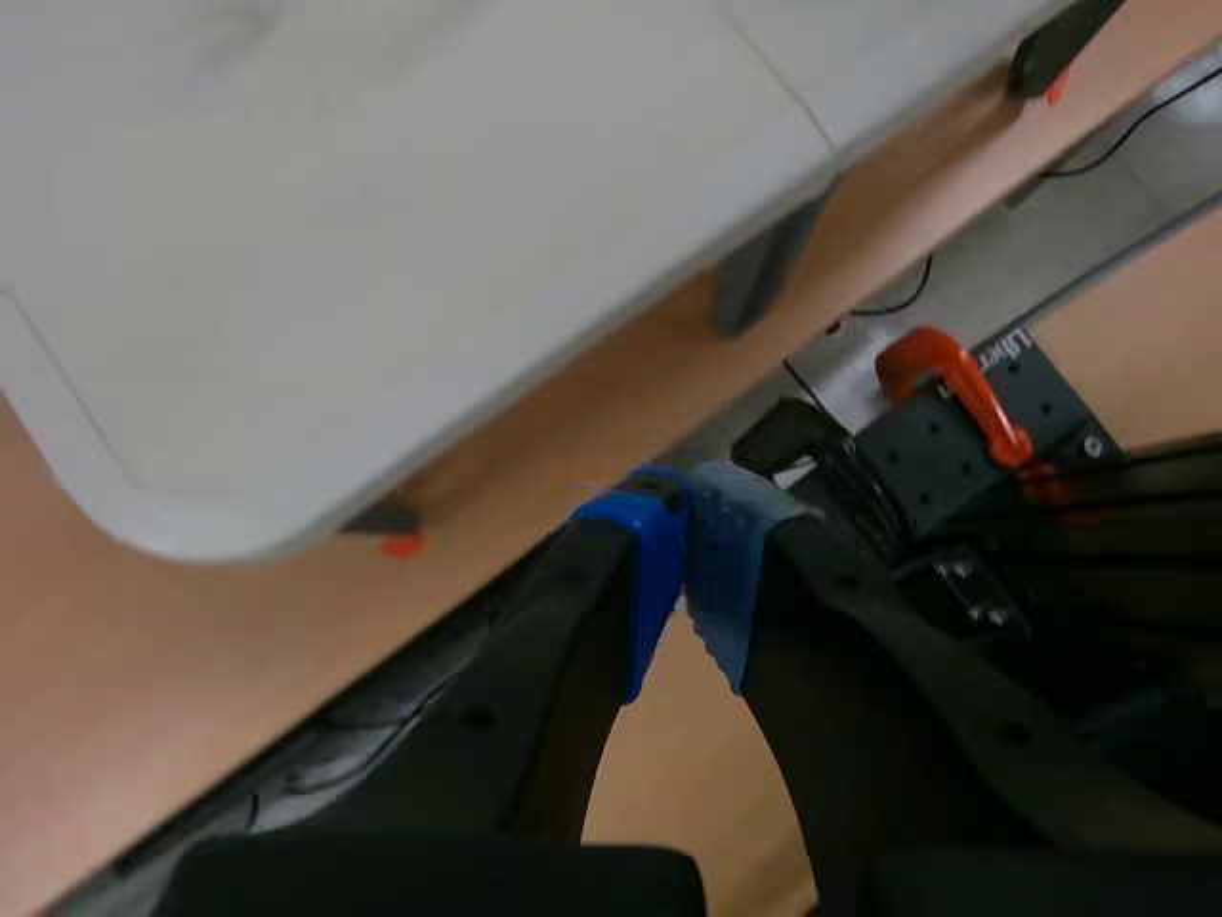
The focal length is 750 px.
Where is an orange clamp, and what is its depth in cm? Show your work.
Position in the image: (946, 373)
Opposite edges: (887, 348), (1027, 430)
Span in pixels = sqrt((1027 - 887)^2 + (430 - 348)^2) = 162 px
Actual span ≈ 9.8 cm
Depth = focal length * actual span / span in pixels = 750 * 9.8 / 162 = 45.4 cm
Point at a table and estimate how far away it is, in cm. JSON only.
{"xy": [384, 230], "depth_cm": 25.0}
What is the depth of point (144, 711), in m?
0.465
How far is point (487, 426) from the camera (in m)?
0.472
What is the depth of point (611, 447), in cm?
46.8
